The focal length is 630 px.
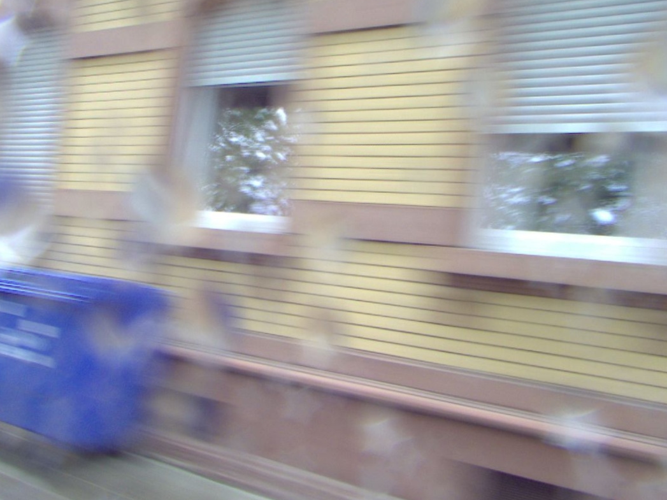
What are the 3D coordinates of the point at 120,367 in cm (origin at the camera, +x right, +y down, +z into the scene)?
(-148, 78, 420)

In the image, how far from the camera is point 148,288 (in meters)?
4.95

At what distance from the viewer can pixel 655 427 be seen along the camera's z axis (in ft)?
11.0

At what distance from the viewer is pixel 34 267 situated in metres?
5.50

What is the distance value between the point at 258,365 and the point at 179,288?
0.94m

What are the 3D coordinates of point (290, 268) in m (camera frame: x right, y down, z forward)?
(-0.31, 0.13, 4.42)

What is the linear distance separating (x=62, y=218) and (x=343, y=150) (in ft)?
8.86

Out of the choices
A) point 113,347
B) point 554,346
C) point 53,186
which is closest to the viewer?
point 554,346

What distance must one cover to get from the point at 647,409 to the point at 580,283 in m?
0.70

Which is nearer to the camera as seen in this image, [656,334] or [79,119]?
[656,334]

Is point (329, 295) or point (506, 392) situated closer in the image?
point (506, 392)

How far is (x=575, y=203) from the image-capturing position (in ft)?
28.1

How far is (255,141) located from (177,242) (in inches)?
55.3

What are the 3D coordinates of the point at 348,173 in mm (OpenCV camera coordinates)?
(89, -496, 4327)

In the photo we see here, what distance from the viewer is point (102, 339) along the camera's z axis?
4.02 meters

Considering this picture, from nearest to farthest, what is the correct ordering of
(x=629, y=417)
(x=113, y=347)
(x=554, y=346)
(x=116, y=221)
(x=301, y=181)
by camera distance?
(x=629, y=417) → (x=554, y=346) → (x=113, y=347) → (x=301, y=181) → (x=116, y=221)

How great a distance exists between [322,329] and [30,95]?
4006 millimetres

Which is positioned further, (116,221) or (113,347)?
(116,221)

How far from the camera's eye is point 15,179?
6081 millimetres

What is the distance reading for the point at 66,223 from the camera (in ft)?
17.8

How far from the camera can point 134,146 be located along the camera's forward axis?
5188 mm

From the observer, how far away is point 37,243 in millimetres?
5469

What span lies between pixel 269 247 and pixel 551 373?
77.6 inches
